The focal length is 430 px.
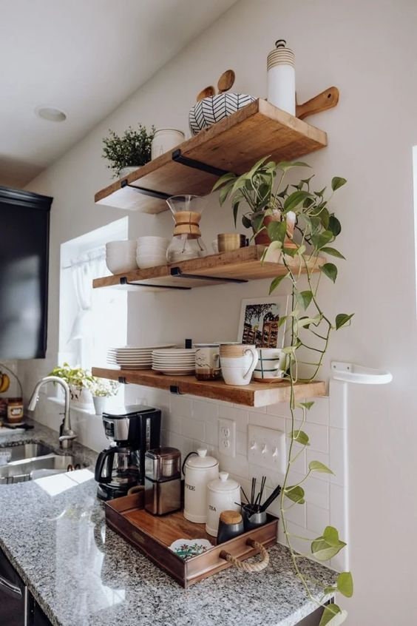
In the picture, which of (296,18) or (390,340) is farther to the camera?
(296,18)

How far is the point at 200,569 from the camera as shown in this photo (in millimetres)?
1038

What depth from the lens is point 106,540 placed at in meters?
1.24

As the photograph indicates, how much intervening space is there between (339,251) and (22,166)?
8.78 ft

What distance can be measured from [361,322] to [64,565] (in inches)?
38.3

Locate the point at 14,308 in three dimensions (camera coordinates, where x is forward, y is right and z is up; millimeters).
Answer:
(2857, -1283, 27)

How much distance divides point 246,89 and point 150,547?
55.5 inches

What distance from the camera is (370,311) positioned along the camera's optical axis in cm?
104

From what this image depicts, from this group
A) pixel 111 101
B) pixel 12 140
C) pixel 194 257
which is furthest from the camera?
pixel 12 140

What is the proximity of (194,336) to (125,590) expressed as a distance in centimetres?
82

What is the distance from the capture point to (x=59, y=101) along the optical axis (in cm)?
215

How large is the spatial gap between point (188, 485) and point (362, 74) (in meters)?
1.23

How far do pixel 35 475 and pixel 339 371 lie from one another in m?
1.72

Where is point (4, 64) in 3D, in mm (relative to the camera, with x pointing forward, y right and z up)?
(1864, -882, 1070)

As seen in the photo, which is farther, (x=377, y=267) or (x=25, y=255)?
(x=25, y=255)

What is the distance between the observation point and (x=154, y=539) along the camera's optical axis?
1121mm

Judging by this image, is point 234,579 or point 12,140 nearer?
point 234,579

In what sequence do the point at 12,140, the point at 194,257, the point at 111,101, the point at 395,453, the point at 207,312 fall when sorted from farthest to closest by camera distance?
the point at 12,140
the point at 111,101
the point at 207,312
the point at 194,257
the point at 395,453

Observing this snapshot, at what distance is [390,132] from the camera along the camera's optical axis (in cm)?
102

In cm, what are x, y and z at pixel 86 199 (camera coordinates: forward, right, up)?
(248, -70, 65)

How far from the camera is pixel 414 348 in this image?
3.14 feet

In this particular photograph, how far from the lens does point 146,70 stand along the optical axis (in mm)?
1875

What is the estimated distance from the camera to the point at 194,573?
40.4 inches
